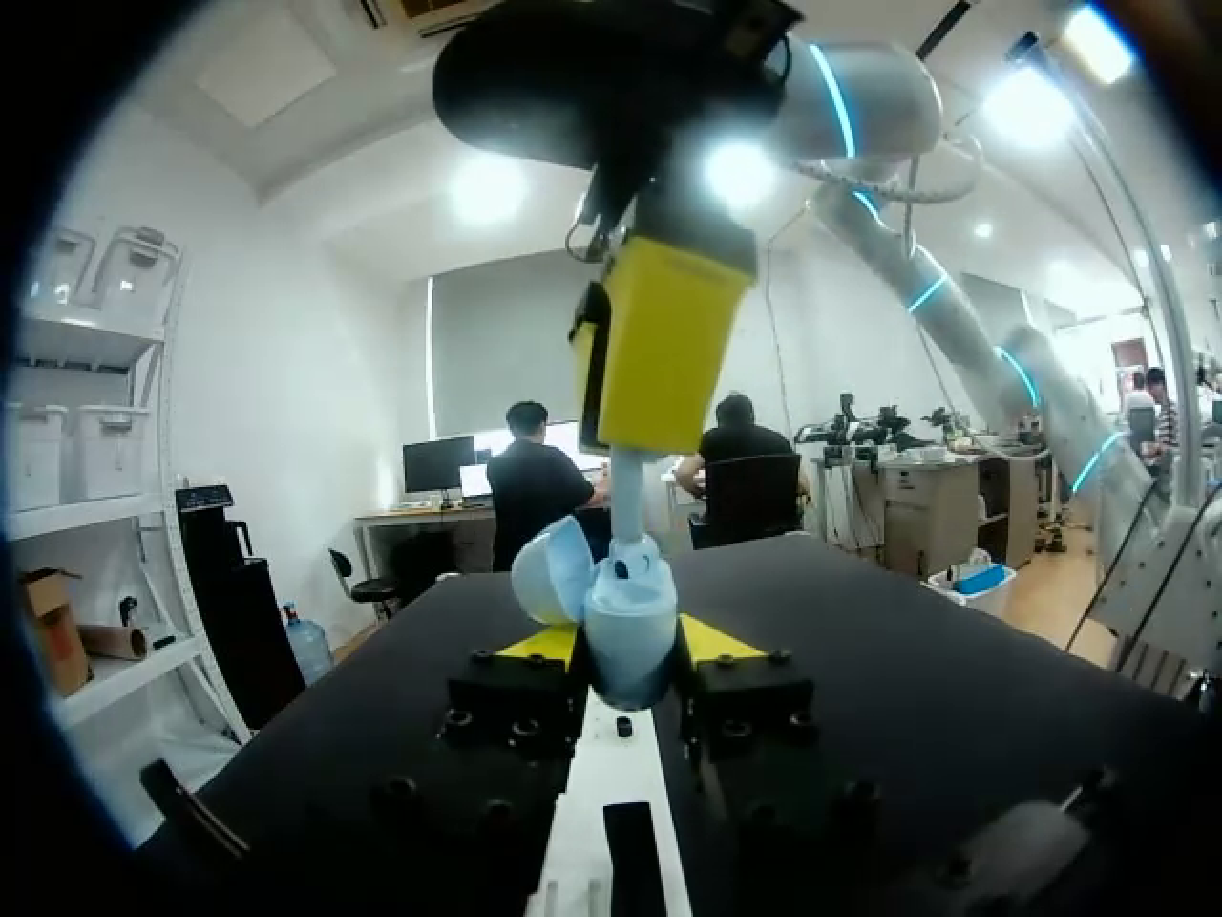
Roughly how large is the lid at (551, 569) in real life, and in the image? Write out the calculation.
Real size ≈ 2.6 cm
Endpoints: (535, 536), (578, 621)
Size in the image = sqrt((578 - 535)^2 + (621 - 536)^2) = 95 px
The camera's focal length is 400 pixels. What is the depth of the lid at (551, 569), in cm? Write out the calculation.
Distance = focal length * real size / size in the image = 400 * 2.6 / 95 = 10.9 cm
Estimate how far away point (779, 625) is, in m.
0.36
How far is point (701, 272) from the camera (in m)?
0.07
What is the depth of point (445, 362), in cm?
266.7
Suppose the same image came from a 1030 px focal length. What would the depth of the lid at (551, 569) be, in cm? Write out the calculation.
Distance = focal length * real size / size in the image = 1030 * 2.6 / 95 = 28.2 cm
